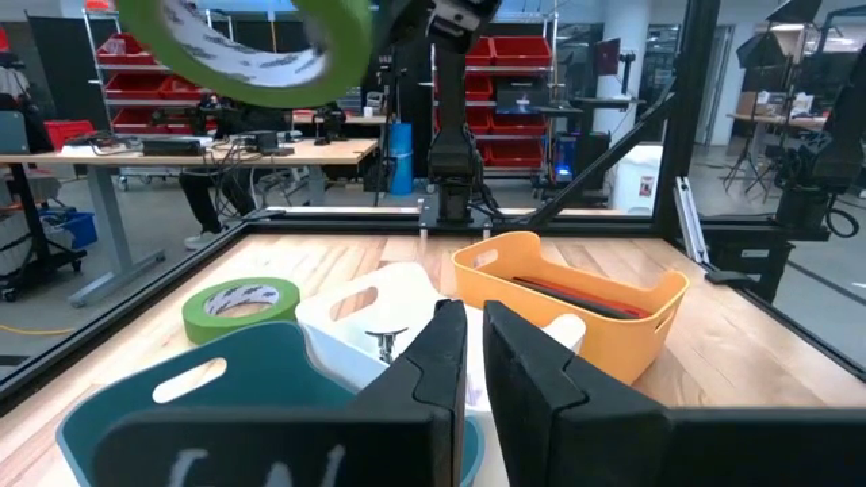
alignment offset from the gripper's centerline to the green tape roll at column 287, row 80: Left: 9.6 cm, up: 6.0 cm
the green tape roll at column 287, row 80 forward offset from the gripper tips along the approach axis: 17.0 cm
